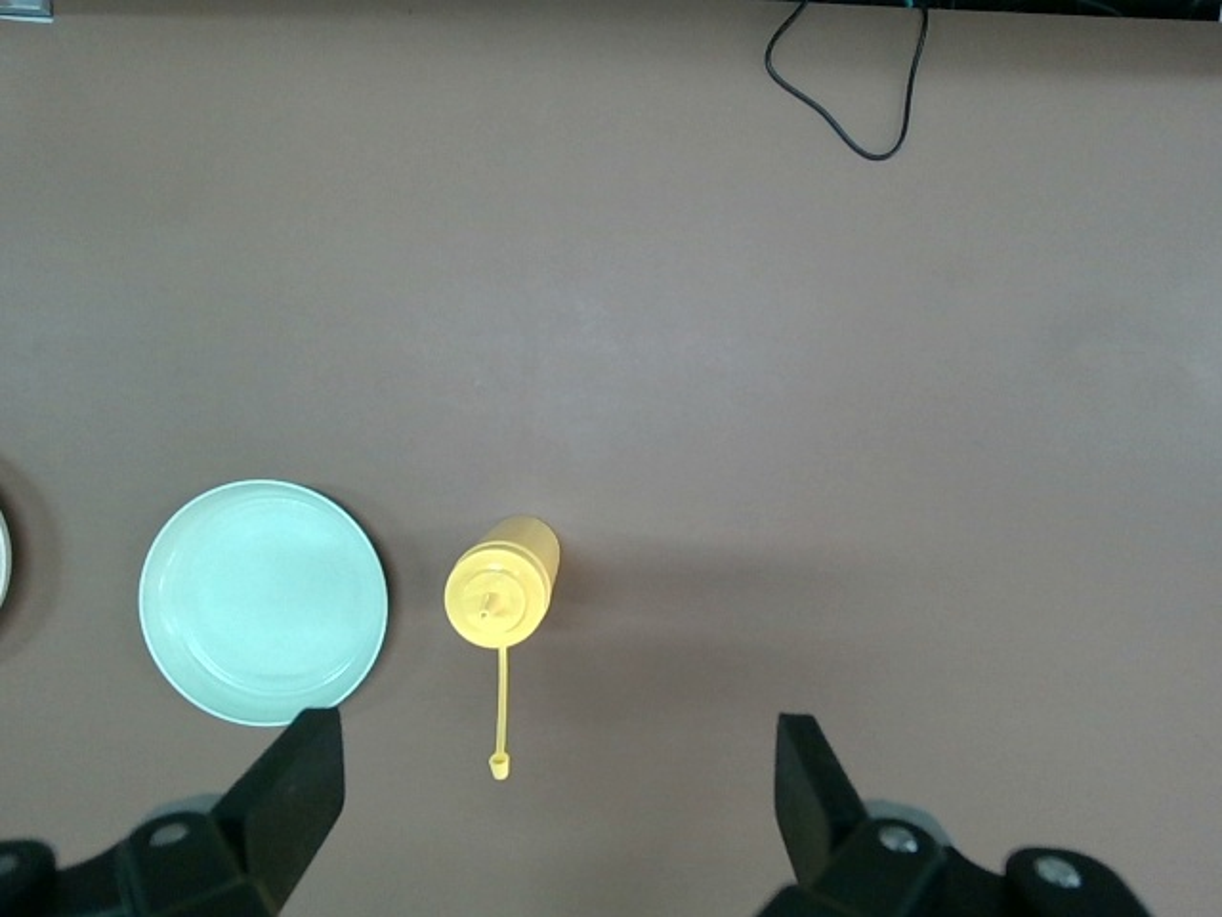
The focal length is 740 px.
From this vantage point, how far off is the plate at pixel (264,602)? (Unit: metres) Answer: It's roughly 0.60 m from the lens.
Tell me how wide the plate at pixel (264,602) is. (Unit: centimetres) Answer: About 20 cm.
